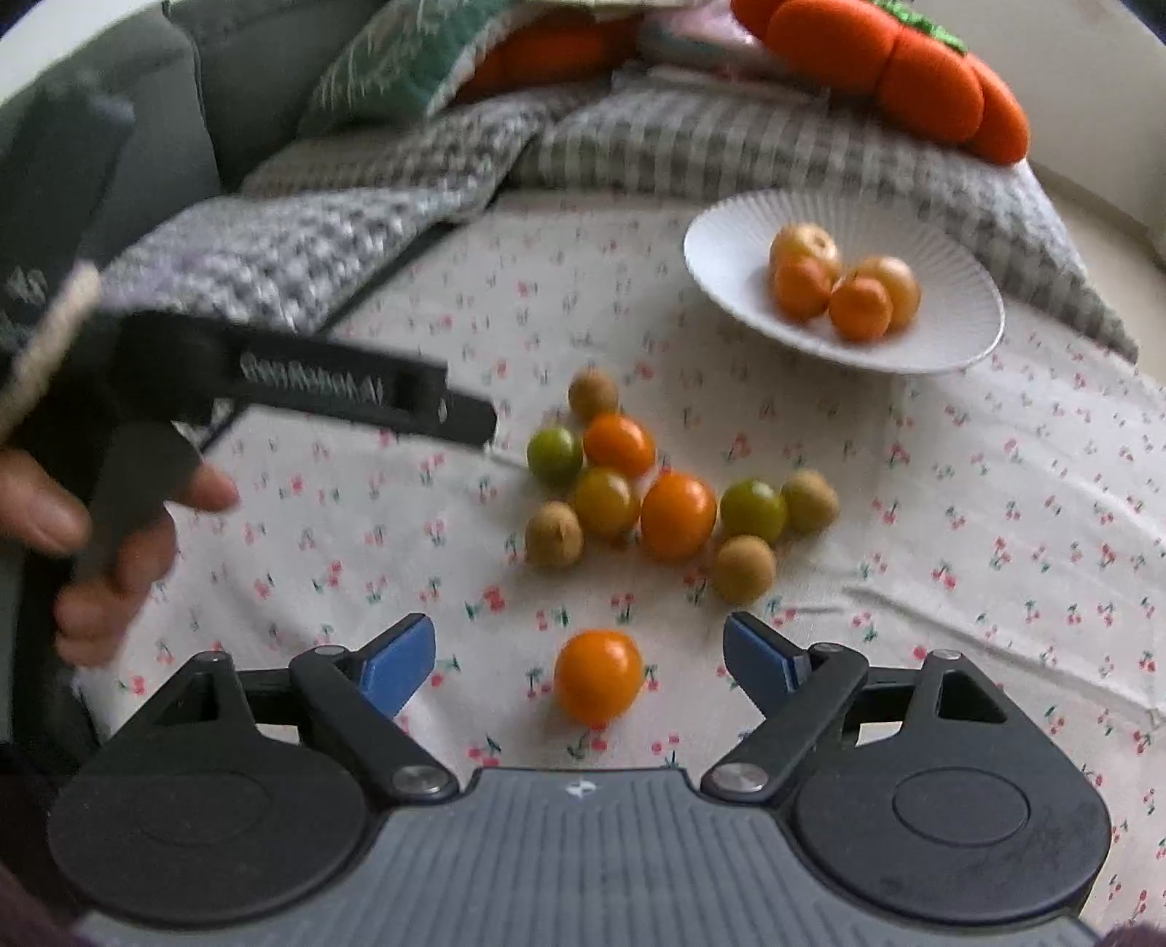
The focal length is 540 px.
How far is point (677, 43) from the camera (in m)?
0.503
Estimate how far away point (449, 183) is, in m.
0.454
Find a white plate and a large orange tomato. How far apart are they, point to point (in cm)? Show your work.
White plate: at (957, 327), depth ≈ 26.0 cm
Large orange tomato: at (597, 666), depth ≈ 18.8 cm
Gap in the image plane ≈ 27.7 cm
Depth gap = 26.0 - 18.8 = 7.2 cm
Straight-line distance = √(gap in the image plane² + depth gap²) = √(27.7² + 7.2²) = 28.6 cm
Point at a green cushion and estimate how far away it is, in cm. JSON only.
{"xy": [419, 50], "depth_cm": 43.5}
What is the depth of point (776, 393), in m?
0.287
